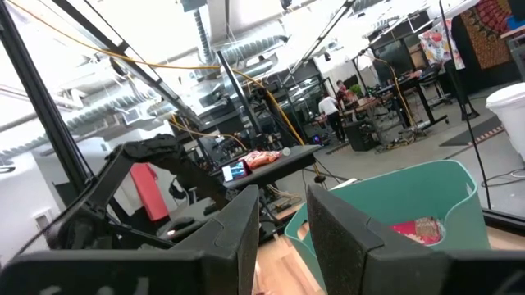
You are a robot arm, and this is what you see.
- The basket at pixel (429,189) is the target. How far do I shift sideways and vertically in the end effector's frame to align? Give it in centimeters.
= right by 28; down by 17
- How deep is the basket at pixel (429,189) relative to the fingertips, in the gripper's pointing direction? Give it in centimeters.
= 31
